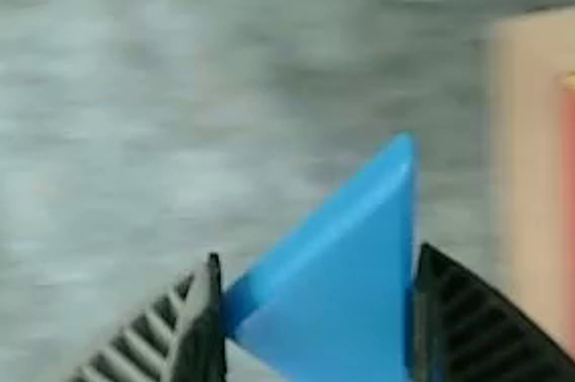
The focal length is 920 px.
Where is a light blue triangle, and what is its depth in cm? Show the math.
Pixel: (341, 316)
Edges: (227, 291), (412, 294)
Apparent span = sqrt((412 - 227)^2 + (294 - 291)^2) = 185 px
Actual span: about 2.4 cm
Depth = focal length * actual span / apparent span = 920 * 2.4 / 185 = 11.9 cm
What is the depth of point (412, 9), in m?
0.150
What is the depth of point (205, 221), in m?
0.159
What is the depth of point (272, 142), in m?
0.155
